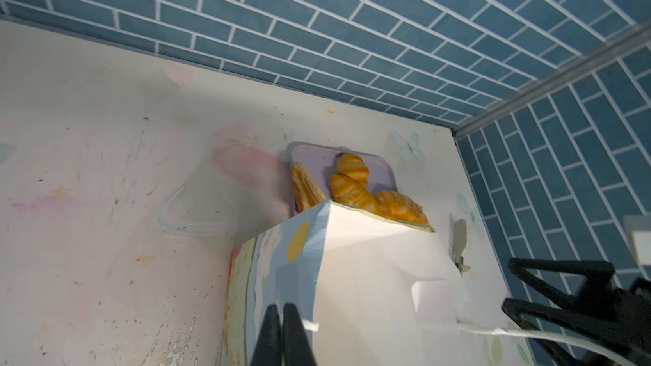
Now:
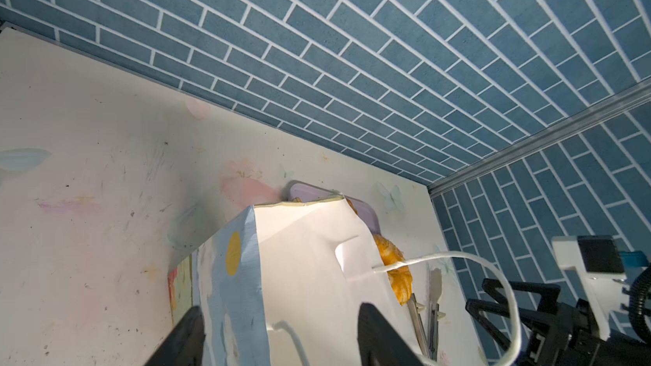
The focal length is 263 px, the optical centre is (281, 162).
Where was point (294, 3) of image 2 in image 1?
out of view
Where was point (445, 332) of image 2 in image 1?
[470, 282]
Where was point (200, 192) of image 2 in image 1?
[190, 168]
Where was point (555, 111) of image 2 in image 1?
[617, 18]
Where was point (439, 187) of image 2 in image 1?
[465, 128]
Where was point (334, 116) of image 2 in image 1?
[337, 62]
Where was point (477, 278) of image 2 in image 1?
[507, 225]
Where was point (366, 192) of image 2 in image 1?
[380, 145]
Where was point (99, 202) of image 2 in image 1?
[78, 193]
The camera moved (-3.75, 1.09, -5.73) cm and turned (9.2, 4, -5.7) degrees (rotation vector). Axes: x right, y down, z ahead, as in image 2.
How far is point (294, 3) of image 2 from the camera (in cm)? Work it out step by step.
Match in image 1: out of view, so can't triangulate
Depth: about 44.2 cm
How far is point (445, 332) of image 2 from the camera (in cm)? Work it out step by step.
Match in image 1: (470, 282)
Lens distortion: small, but non-square pixels can throw off triangulation
Depth: about 66.2 cm
